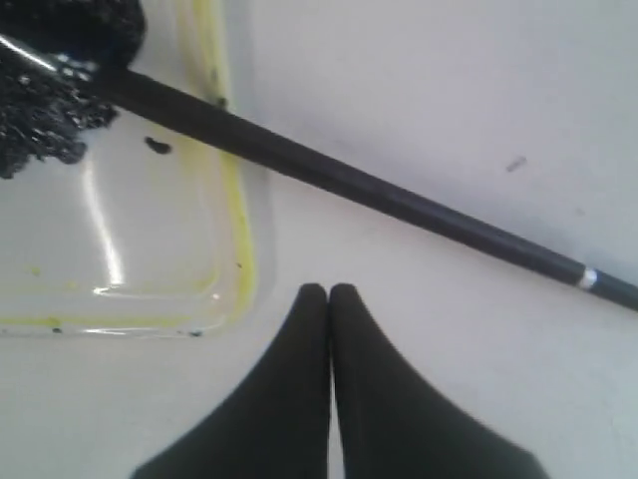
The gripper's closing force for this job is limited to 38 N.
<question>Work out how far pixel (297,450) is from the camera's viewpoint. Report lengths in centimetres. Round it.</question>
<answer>About 6 centimeters from the camera.</answer>
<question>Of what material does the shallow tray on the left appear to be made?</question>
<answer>It appears to be plastic.</answer>
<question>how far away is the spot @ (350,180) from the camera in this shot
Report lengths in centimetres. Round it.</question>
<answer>17 centimeters from the camera.</answer>
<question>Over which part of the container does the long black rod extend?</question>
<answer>The long black rod extends over the right-hand rim of the container.</answer>
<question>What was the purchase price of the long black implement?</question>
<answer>The purchase price cannot be determined from the photo.</answer>
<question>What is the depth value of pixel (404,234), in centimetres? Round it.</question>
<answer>Approximately 19 centimeters.</answer>
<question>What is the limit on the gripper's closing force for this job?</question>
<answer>38 N</answer>
